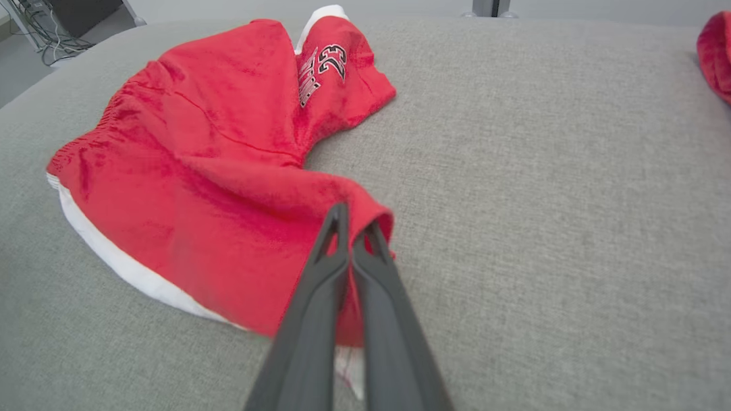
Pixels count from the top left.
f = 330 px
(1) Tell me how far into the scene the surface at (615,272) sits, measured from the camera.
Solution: about 16 cm
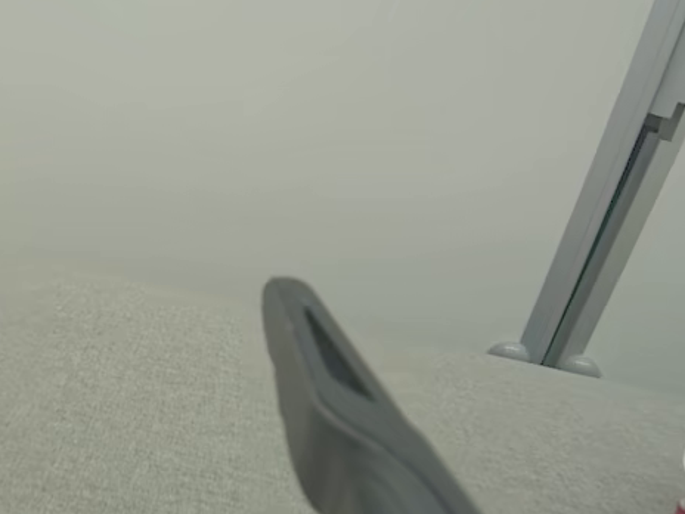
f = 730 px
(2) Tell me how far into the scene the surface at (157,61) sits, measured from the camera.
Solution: about 70 cm
